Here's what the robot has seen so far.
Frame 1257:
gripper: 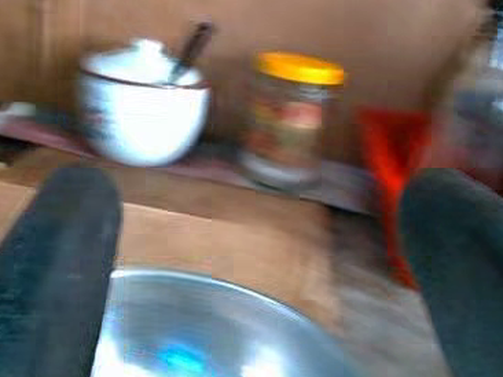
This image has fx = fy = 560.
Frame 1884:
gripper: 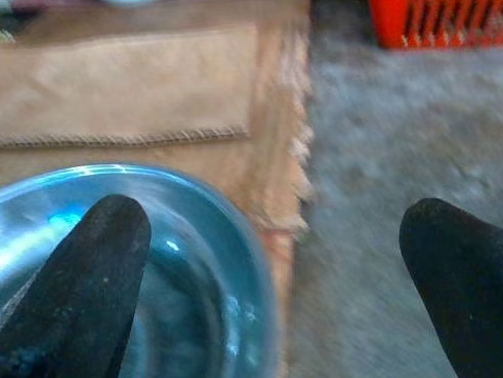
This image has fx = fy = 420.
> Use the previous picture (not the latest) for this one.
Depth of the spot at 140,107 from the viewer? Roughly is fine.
492 mm.
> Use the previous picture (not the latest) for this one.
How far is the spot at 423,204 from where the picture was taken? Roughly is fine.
98 mm.
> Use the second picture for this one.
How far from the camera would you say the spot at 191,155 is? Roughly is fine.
233 mm.
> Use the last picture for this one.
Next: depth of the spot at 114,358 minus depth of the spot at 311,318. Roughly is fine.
-89 mm.
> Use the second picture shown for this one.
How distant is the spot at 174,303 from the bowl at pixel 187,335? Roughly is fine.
15 mm.
